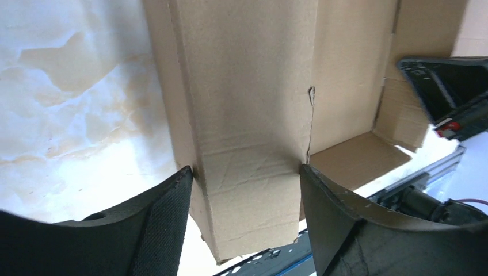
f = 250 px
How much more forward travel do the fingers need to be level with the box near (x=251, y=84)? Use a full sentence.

Moving straight along its axis, the tool tip reaches the level of the box near (x=251, y=84) after 1.2 cm.

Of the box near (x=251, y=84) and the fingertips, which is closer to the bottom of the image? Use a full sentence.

The fingertips are closer to the bottom edge than the box near (x=251, y=84).

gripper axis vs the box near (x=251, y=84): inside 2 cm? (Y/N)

N.

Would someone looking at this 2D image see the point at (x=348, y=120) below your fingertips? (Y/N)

N.

